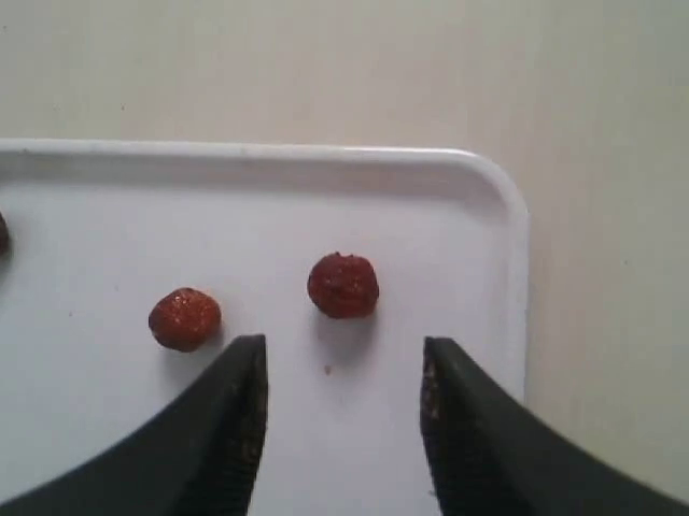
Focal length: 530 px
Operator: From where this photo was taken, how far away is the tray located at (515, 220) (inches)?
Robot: ~8.1 inches
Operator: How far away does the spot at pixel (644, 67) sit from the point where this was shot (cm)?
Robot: ~20.3 centimetres
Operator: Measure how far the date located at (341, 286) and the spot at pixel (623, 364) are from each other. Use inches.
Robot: ~4.2 inches
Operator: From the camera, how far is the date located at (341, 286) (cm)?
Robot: ~19.3 centimetres
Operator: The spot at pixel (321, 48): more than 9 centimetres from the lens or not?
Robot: yes
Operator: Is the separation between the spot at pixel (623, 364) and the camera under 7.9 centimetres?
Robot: no
